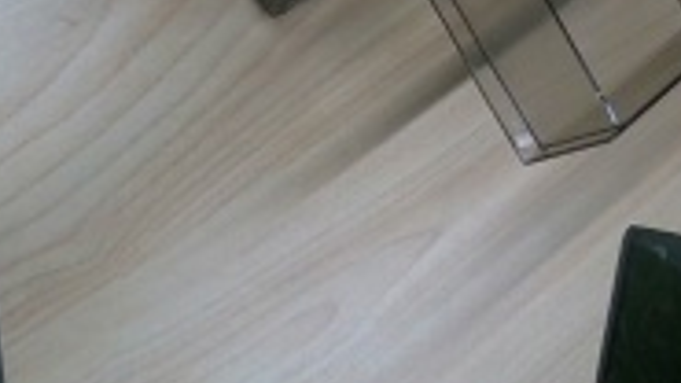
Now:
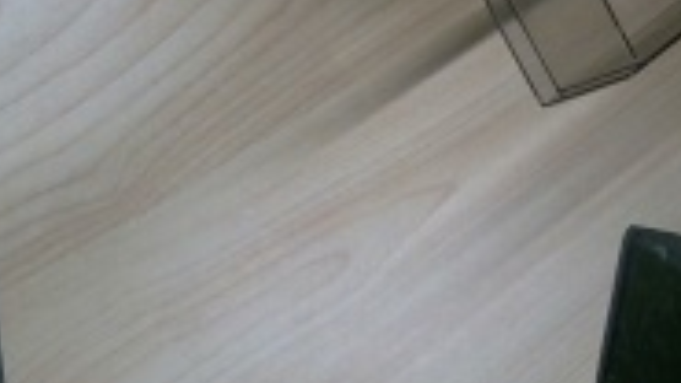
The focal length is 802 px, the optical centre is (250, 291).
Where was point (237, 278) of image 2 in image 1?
[223, 334]
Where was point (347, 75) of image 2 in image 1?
[330, 122]
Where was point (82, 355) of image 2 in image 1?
out of view
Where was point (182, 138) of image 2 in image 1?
[163, 195]
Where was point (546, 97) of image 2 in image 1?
[528, 154]
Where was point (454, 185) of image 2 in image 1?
[441, 229]
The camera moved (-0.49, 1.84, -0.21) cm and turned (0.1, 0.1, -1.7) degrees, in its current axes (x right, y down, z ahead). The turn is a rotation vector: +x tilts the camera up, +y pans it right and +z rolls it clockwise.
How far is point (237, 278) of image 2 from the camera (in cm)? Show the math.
Match in image 1: (223, 334)
Lens distortion: small
Corrected for the turn = (223, 334) rotated by (-0.1, -0.1, 1.7) degrees = (220, 335)
Parallax in y = 335 - 278 = 57 px
Pixels from centre = 335 - 291 = 44 px
Depth = (focal length × move down - pixels from centre × move ahead) / parallax = (802 × 1.84 - 44 × (-0.21)) / 57 = (1475.68 - (-9.24)) / 57 = 1484.92 / 57 = 26.1 cm
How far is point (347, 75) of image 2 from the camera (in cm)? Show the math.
Match in image 1: (330, 122)
Lens distortion: small
Corrected for the turn = (330, 122) rotated by (-0.1, -0.1, 1.7) degrees = (334, 126)
Parallax in y = 126 - 75 = 51 px
Pixels from centre = 126 - 291 = -165 px
Depth = (focal length × move down - pixels from centre × move ahead) / parallax = (802 × 1.84 - (-165) × (-0.21)) / 51 = (1475.68 - 34.65) / 51 = 1441.03 / 51 = 28.3 cm
